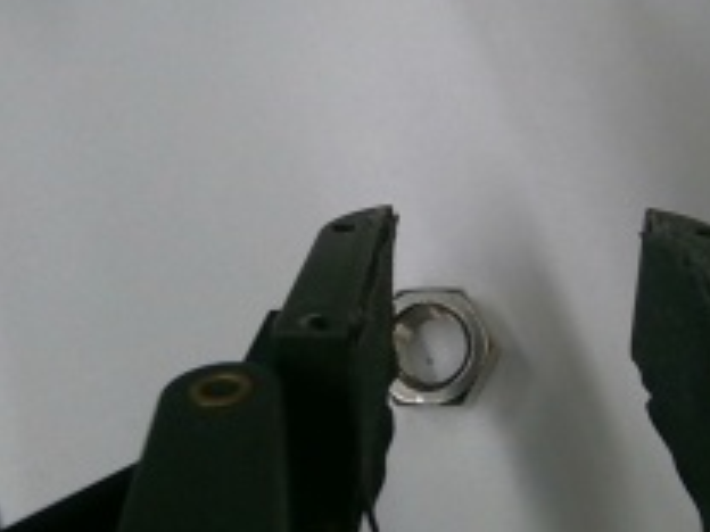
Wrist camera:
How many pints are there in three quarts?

Six pints

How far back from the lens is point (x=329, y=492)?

about 7.8 centimeters

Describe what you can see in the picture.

A shiny metal hex nut lies on a plain pale surface, partly hidden by the left of two dark gripper fingers.

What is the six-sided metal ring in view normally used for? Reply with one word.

Fastening

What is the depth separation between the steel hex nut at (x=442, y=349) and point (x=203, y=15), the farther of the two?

about 3.1 centimeters

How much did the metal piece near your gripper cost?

I can't tell its price from a photo.

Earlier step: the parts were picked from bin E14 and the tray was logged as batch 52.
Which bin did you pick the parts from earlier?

Bin E14

